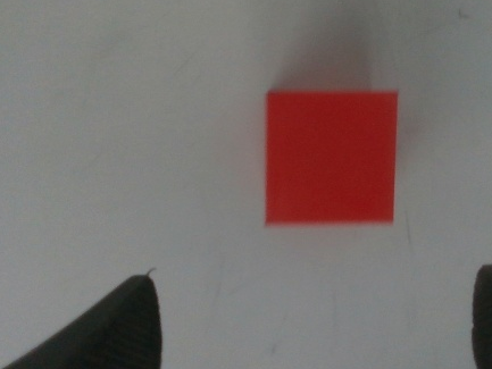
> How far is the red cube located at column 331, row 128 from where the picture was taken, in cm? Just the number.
19.0
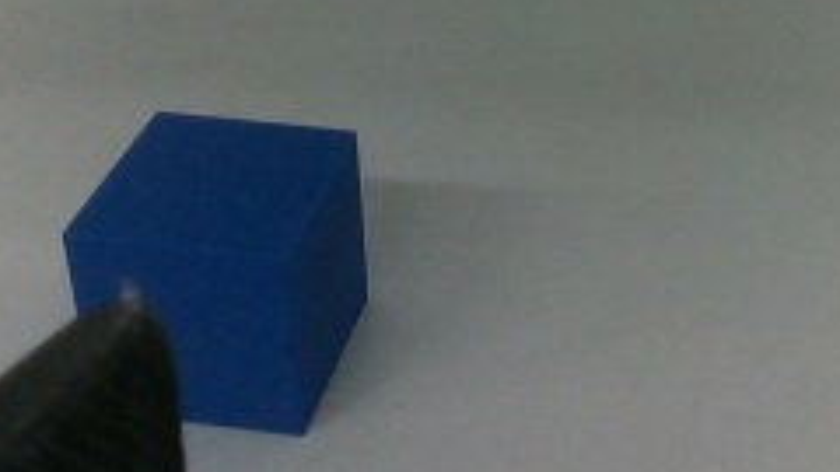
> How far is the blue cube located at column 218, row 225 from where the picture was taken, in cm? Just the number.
34.4
